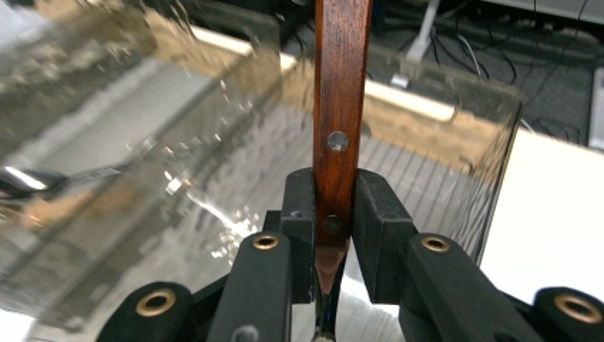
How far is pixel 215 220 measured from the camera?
9.30 inches

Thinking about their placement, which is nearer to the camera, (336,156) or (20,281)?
(336,156)

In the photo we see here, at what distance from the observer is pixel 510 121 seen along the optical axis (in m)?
0.20

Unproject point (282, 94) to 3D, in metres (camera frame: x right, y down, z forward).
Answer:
(-0.018, -0.072, 0.295)

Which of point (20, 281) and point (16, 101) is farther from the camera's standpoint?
point (16, 101)

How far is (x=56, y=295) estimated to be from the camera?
17.1 cm

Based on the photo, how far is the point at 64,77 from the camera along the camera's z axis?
1.122ft

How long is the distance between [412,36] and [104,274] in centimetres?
166.3

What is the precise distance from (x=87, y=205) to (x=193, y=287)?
8.6 centimetres

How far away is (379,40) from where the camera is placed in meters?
1.52

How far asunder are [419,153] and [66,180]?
30.5cm

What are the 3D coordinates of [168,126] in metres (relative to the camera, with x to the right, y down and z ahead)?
(-0.084, -0.028, 0.196)

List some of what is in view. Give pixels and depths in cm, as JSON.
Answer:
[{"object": "handle", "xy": [341, 93], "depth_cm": 8.2}]

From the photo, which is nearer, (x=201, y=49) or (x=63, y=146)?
(x=63, y=146)

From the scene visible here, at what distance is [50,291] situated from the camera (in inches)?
6.54

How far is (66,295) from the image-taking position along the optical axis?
6.97 inches

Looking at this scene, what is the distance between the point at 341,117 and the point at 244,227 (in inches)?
6.64

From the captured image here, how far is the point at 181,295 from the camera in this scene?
5.8cm
